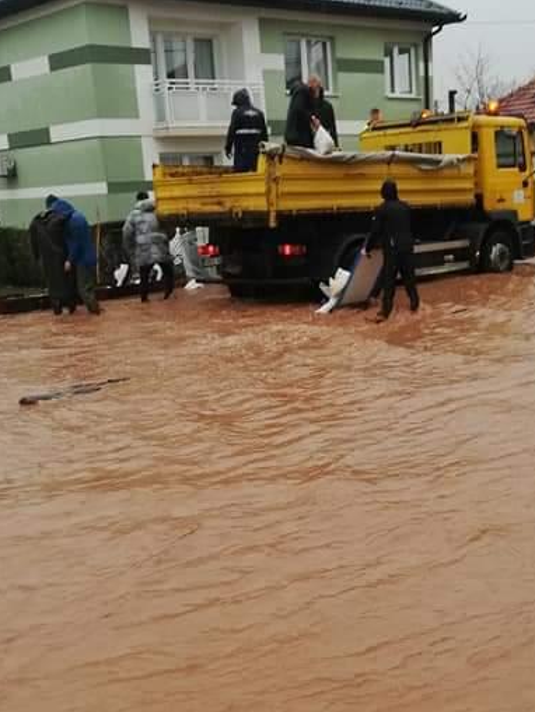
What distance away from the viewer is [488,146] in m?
16.7

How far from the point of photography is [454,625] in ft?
14.2

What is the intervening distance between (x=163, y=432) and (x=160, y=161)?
50.2 feet

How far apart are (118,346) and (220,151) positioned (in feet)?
37.2

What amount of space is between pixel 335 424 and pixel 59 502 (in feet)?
7.91

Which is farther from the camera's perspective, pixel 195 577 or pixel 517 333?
pixel 517 333

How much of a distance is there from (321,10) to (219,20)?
263 cm

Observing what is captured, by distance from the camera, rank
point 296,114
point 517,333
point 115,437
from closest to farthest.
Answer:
point 115,437
point 517,333
point 296,114

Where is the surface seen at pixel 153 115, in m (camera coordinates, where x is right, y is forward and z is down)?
(-2.34, 22.45, -4.97)

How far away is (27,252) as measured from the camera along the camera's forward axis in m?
19.4

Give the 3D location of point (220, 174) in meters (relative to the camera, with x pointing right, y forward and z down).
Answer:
(-0.65, 15.12, -2.55)

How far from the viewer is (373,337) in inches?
475

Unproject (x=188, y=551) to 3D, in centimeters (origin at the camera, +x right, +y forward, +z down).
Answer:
(-42, 547, 103)

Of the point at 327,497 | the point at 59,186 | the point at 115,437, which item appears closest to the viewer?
the point at 327,497

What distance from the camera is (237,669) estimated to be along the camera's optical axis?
4.11 m

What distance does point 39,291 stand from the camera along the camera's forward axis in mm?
18939

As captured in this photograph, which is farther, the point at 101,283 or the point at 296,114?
the point at 101,283

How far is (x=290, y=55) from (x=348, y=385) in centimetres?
1695

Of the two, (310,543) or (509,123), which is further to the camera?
(509,123)

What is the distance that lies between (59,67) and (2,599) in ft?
62.0

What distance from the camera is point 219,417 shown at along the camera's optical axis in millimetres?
8594

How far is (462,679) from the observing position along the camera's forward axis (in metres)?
3.86

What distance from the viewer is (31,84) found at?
23276 mm
